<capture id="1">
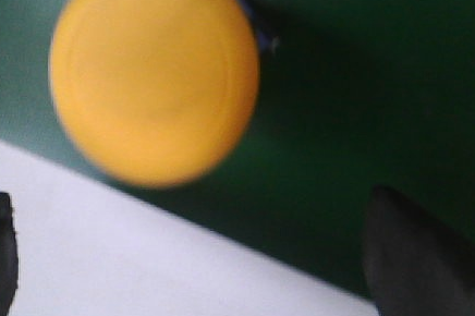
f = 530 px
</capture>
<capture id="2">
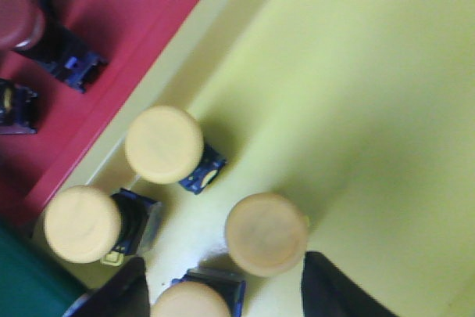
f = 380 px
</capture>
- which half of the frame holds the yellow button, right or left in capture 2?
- left
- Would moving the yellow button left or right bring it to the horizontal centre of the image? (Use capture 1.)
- right
